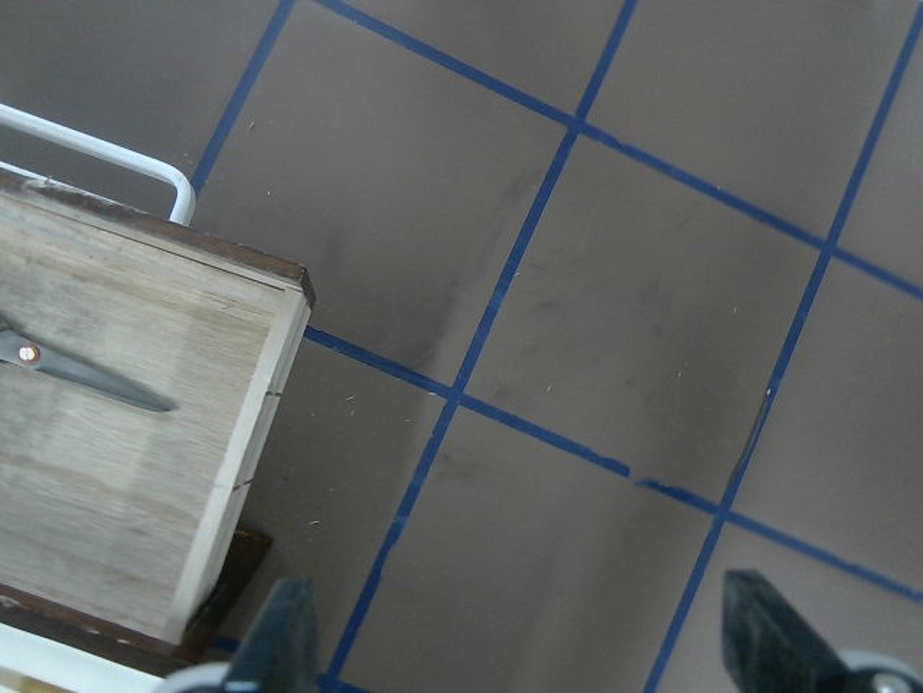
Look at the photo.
Prompt: In the robot's wrist image, does the tool tip move up or down to aim at the scissors?
Response: up

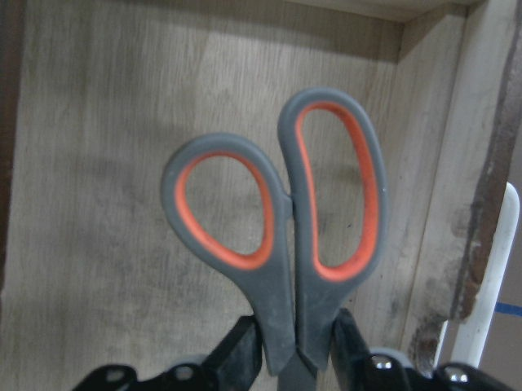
Prompt: In the robot's wrist image, does the tool tip move up or down to aim at the handle near 323,285?
Response: up

